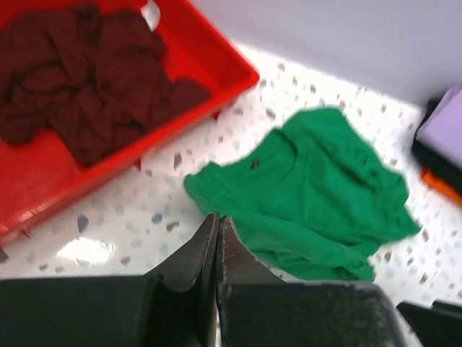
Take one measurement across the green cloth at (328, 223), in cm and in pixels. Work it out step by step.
True span ≈ 25.1 cm
Edge pixels: (257, 147), (372, 270)
Span in pixels = √((372 - 257)² + (270 - 147)²) = 168 px
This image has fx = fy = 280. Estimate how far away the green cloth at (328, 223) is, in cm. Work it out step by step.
Distance from the camera = focal length × true span / span in pixels = 280 × 25.1 / 168 = 41.8 cm
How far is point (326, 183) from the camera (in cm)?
44.5
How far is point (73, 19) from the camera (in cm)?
39.3
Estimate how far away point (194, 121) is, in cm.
35.8
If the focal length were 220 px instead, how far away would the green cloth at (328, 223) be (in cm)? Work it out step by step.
Distance from the camera = focal length × true span / span in pixels = 220 × 25.1 / 168 = 32.9 cm
